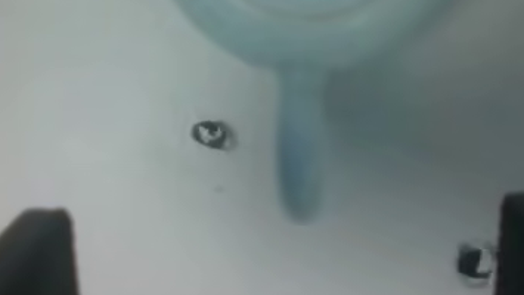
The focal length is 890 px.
Align with the handle at [300, 134]: left or right? Easy: right.
How far ahead, along the approach direction, is the handle at [300, 134] from the gripper fingers? (in cm) Roughly 11.9 centimetres.
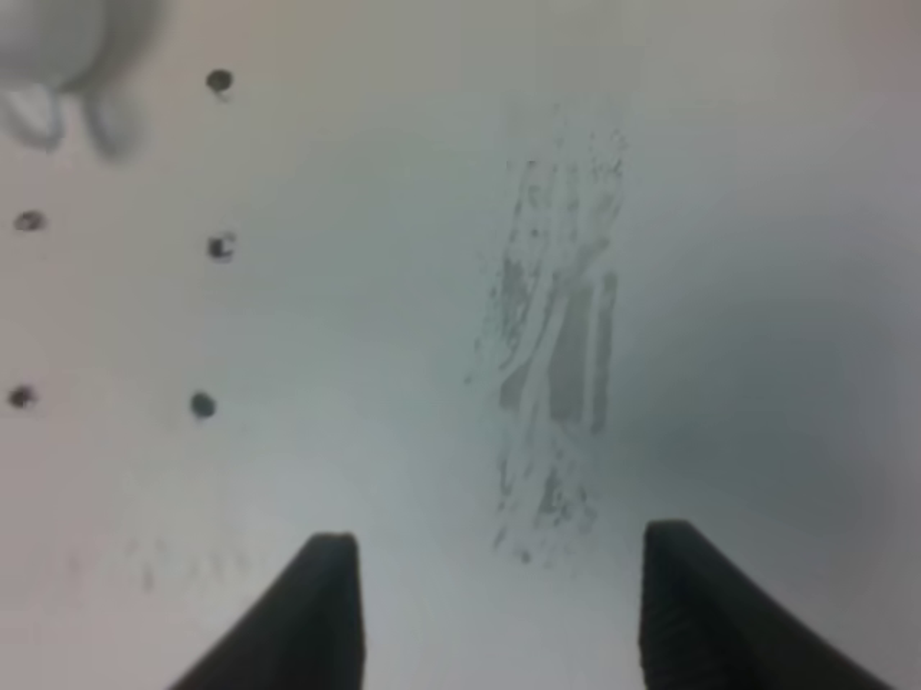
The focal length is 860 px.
Align with the handle at [30, 108]: left or right? Easy: left.
How far ahead, along the approach direction, is the handle at [30, 108] from the gripper fingers? (in cm) Roughly 28.0 centimetres.
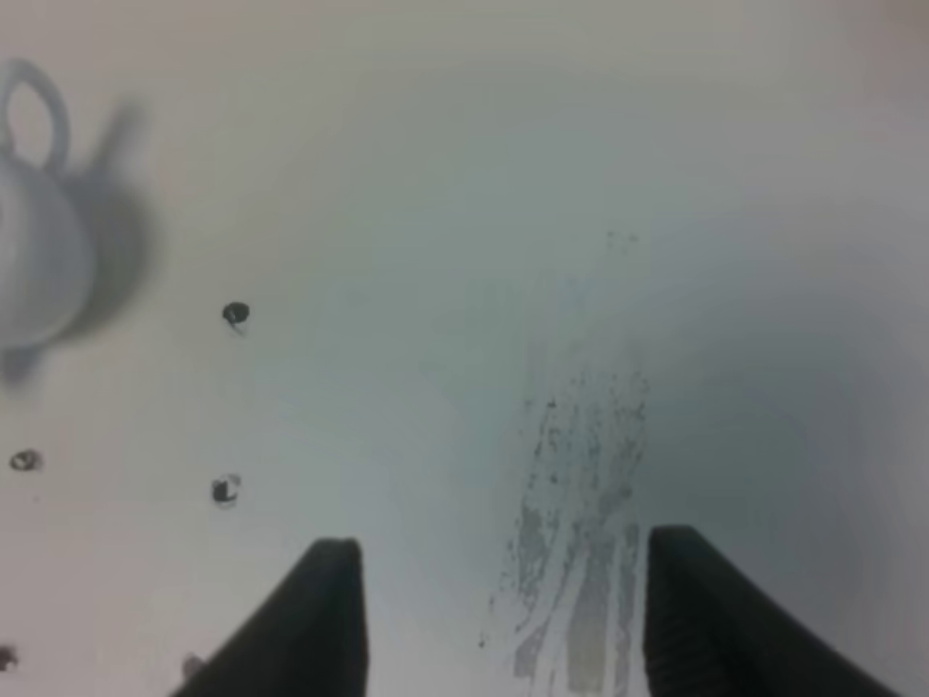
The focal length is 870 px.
Align with the handle at [34, 76]: left or right? Easy: left.
How far ahead, along the approach direction, is the handle at [34, 76] from the gripper fingers? (in cm) Roughly 29.7 centimetres.
